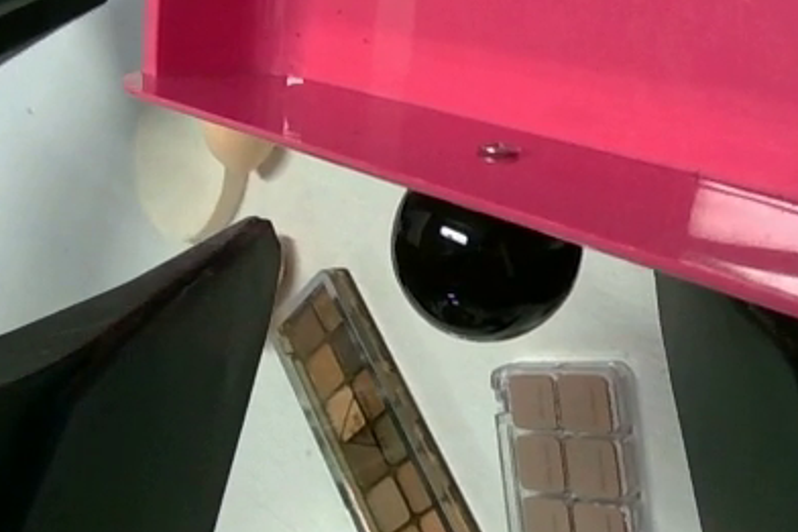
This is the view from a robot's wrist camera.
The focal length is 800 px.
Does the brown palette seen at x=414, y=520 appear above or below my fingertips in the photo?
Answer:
The brown palette seen at x=414, y=520 appears below the fingertips in the photo.
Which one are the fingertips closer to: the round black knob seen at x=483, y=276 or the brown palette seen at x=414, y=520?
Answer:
The round black knob is closer.
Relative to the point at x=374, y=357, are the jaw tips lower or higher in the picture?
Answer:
The jaw tips are higher in the picture.
